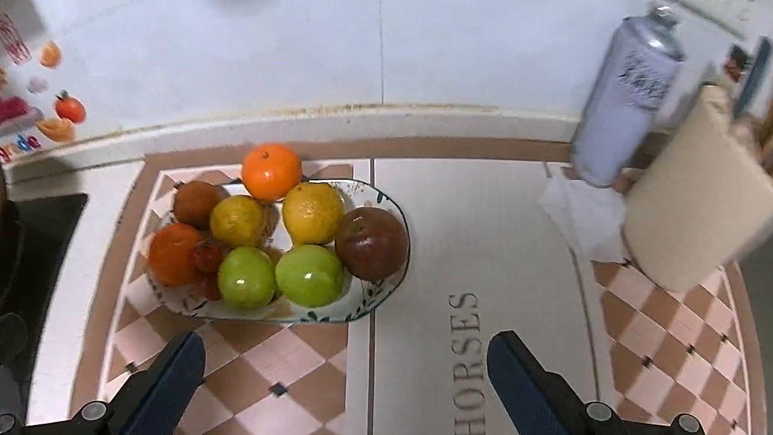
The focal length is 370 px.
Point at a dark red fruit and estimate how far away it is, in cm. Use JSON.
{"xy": [369, 243], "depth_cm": 30.8}
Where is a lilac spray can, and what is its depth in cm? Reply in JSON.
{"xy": [626, 96], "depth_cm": 28.5}
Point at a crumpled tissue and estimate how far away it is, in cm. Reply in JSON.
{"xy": [582, 213], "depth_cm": 37.0}
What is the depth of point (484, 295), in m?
0.342
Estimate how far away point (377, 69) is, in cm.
38.4
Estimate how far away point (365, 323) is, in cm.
33.8
